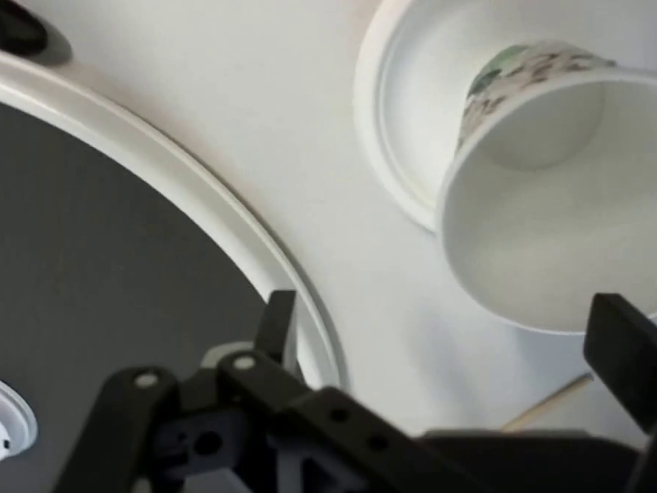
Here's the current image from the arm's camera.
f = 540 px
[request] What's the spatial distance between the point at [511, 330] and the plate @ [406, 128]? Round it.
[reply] Approximately 6 inches.
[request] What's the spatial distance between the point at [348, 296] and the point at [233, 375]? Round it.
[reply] Approximately 9 inches.
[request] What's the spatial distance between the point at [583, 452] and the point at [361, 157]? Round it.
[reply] Approximately 8 inches.
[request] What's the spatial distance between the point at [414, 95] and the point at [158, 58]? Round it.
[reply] Approximately 5 inches.
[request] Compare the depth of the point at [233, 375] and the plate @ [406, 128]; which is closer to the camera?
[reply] The point at [233, 375].
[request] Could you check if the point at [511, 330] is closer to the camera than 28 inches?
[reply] Yes.
